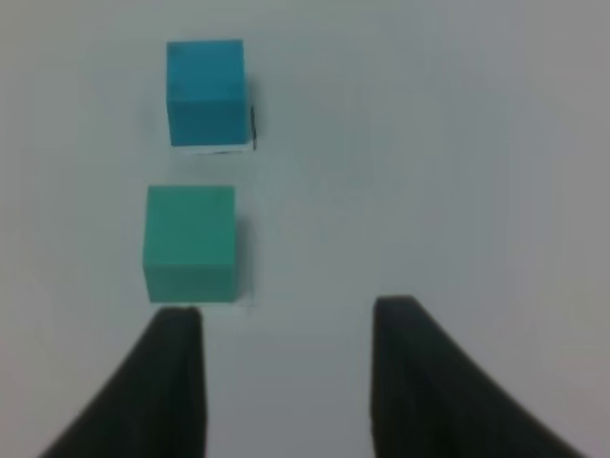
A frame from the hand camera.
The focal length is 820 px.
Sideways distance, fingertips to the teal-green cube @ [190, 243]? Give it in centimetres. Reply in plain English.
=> The left-right offset of the teal-green cube @ [190, 243] with respect to the end effector is 2.4 centimeters left.
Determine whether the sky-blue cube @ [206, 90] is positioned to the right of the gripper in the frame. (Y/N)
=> N
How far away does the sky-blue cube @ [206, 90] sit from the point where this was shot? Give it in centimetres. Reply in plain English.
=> The sky-blue cube @ [206, 90] appears at a camera distance of 41.0 centimeters.
